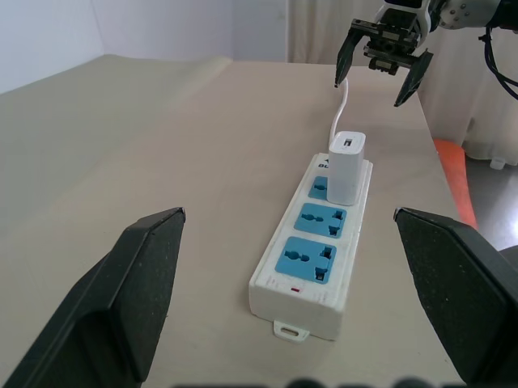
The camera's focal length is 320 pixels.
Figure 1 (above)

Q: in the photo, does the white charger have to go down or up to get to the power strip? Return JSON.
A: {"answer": "down"}
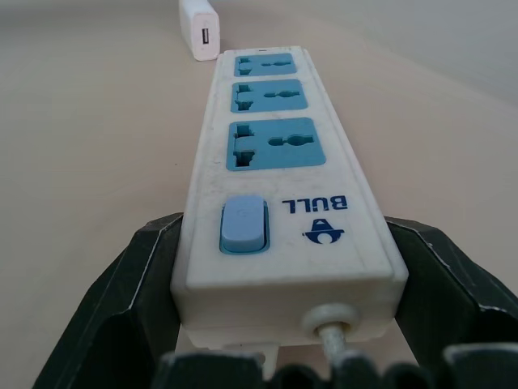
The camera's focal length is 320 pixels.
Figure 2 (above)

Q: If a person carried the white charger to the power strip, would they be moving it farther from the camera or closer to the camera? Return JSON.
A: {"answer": "closer"}
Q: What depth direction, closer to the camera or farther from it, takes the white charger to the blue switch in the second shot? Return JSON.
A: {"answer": "closer"}
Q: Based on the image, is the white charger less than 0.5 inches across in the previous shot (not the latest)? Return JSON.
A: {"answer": false}
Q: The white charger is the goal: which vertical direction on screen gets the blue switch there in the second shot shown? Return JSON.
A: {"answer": "up"}
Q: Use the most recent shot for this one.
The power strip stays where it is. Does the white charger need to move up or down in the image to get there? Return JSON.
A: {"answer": "down"}
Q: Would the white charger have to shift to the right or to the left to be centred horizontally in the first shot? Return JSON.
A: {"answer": "left"}
